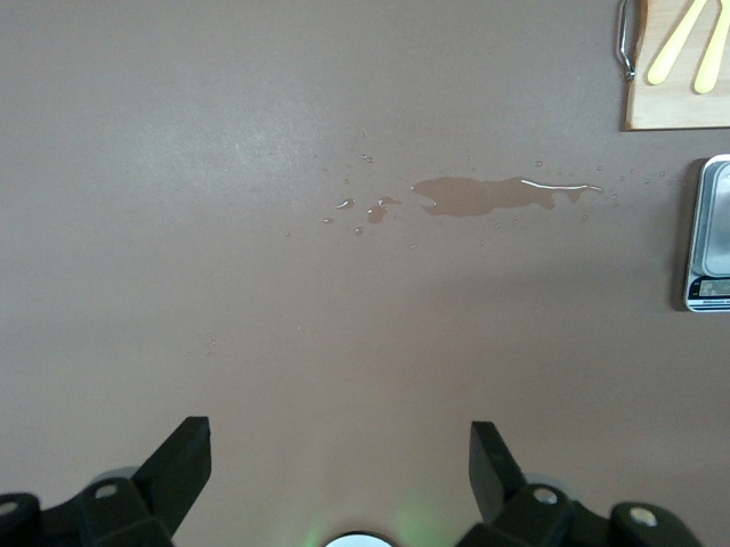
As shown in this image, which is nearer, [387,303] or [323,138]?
[323,138]

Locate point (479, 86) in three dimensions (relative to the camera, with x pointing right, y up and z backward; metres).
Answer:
(0.138, 0.239, -0.547)

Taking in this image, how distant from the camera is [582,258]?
0.59 m

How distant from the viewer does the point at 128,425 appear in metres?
0.67

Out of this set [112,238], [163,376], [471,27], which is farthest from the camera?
[163,376]

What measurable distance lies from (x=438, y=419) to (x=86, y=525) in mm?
606

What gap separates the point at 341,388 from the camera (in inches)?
25.53

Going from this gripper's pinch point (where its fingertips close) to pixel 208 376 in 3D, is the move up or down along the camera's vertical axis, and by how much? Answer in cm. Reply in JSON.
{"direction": "down", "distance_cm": 8.3}

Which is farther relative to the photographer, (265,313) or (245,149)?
(265,313)

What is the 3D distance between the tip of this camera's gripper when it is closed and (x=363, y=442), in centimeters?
53.8

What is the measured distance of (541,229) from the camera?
58.7 cm

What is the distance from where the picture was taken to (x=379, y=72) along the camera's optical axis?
0.55 metres

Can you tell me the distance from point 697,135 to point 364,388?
55.0 cm

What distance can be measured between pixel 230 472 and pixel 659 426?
0.65 meters

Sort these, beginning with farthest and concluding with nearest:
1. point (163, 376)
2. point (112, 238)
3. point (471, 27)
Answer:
point (163, 376) > point (112, 238) > point (471, 27)

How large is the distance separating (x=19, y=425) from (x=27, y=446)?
0.04 m

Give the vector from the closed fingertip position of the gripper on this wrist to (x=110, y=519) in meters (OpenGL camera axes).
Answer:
(-0.046, 0.010, 0.069)

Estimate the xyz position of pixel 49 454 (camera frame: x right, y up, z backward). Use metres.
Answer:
(-0.501, -0.276, -0.688)

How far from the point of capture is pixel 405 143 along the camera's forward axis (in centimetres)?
56.5

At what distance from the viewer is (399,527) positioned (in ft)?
2.31

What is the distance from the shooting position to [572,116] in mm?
552

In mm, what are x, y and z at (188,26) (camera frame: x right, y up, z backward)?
(-221, 310, -539)

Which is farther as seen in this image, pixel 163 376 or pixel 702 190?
pixel 163 376

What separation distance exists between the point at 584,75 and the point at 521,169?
13.2 cm

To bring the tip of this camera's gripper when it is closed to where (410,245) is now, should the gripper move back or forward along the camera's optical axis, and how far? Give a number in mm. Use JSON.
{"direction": "forward", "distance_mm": 432}

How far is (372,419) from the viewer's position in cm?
65.9

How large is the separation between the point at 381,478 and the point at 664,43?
691 mm
